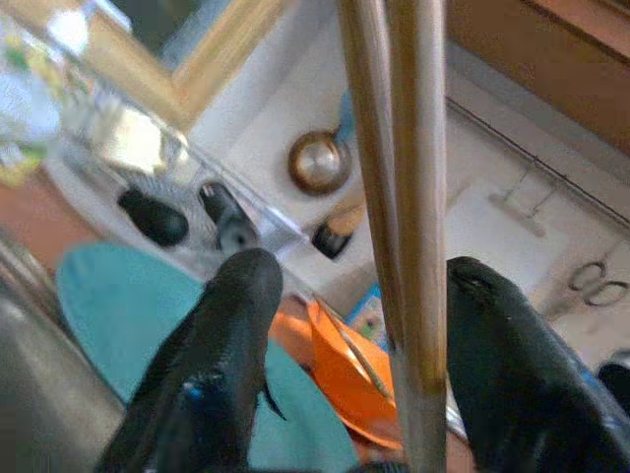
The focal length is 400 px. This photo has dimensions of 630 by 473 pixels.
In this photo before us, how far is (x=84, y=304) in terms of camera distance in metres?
0.212

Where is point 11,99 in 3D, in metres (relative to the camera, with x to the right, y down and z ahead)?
(-0.248, -0.114, 0.319)

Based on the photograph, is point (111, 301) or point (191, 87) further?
point (191, 87)

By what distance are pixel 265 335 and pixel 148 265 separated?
0.262 m

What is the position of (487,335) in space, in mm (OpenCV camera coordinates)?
(31, 18, 73)

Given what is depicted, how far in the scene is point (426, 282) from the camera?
73mm

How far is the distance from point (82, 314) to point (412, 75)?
0.201 metres

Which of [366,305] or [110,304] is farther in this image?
[366,305]

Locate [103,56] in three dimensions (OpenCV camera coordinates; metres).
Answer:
(-0.282, -0.240, 0.518)

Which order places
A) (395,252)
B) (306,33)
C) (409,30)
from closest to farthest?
(409,30), (395,252), (306,33)

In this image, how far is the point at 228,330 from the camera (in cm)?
6.7

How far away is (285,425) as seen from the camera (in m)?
0.314

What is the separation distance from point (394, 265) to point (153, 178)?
492mm

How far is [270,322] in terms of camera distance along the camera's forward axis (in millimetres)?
90

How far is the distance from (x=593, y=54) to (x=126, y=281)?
2.089 feet

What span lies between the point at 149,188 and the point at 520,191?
0.677 meters

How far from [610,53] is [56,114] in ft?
2.114

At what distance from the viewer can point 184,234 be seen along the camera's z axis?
42.5cm

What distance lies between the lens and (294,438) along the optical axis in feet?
0.993

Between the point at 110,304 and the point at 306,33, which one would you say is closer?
the point at 110,304

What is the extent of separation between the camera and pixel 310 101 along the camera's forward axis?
34.22 inches

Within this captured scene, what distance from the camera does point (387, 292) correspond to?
8.5 cm

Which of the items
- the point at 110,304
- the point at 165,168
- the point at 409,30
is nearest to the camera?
the point at 409,30
